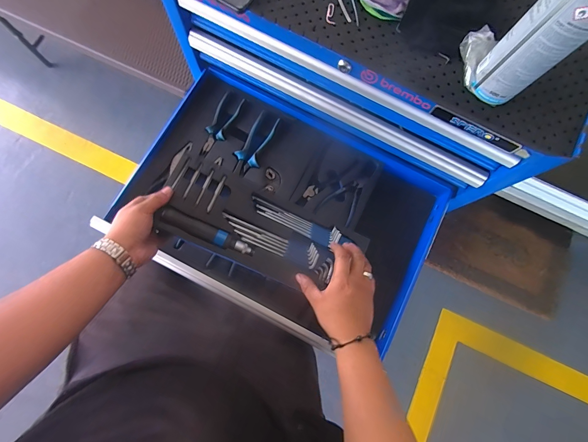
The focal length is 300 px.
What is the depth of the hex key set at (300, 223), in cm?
56.4
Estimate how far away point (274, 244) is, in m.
0.547
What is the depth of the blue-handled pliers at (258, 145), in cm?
63.6
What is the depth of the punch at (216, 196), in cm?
52.8
